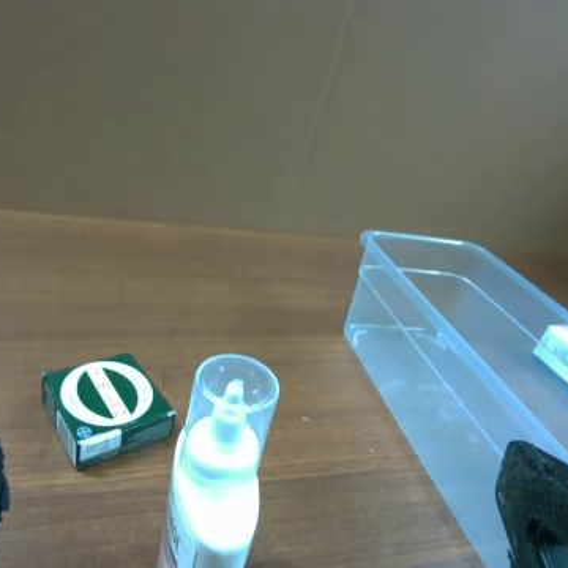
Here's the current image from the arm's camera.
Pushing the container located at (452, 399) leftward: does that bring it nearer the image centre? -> Yes.
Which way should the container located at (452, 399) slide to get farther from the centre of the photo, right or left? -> Right.
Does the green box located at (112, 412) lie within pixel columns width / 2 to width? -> No.
